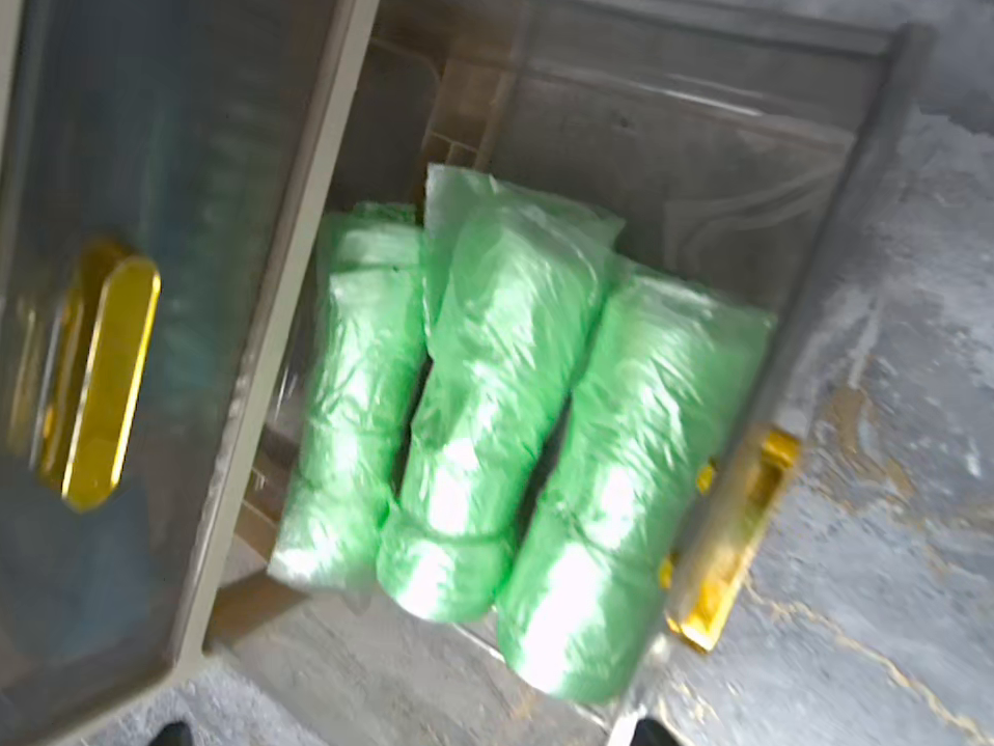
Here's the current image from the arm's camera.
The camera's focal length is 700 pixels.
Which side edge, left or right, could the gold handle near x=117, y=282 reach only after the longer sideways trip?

Right

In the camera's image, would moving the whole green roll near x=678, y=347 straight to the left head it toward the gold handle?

Yes

